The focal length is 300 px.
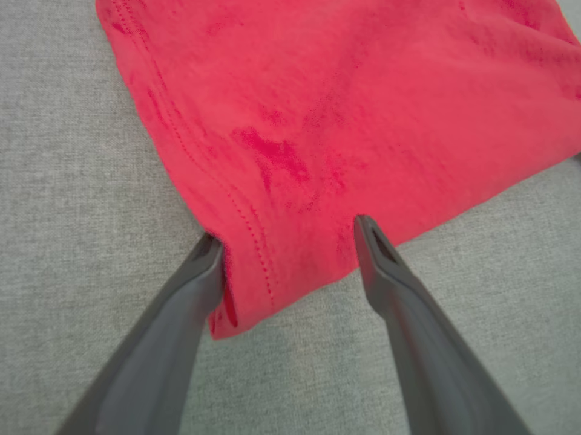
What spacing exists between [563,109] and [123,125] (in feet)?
0.90

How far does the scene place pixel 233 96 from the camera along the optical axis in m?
0.13

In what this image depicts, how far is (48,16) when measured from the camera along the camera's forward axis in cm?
13.6

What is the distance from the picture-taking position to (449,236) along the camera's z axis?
0.522ft

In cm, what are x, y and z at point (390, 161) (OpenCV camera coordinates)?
(5.1, -2.9, 15.0)

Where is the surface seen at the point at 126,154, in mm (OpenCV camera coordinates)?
(-72, -28, 126)

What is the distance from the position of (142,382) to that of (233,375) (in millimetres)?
68

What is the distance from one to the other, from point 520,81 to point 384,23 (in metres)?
0.10

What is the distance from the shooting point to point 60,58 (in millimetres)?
131

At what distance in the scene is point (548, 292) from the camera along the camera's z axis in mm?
171

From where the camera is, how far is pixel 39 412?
97mm

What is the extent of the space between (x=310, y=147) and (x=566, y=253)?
0.18m

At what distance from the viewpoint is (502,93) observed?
185mm

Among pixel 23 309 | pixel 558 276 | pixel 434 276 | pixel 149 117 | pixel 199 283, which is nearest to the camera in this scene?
pixel 199 283

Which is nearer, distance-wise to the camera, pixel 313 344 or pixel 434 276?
pixel 313 344

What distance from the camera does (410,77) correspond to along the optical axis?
0.17 m

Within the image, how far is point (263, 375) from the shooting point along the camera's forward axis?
0.12 m

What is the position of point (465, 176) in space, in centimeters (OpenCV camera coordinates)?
(9.3, -2.2, 15.8)

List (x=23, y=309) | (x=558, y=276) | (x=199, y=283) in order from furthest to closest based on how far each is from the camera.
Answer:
(x=558, y=276) → (x=23, y=309) → (x=199, y=283)

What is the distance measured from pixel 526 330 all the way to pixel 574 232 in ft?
0.27

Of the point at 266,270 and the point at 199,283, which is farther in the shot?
the point at 266,270

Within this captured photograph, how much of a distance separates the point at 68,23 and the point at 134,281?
5.35 inches

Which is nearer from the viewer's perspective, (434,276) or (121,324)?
(121,324)
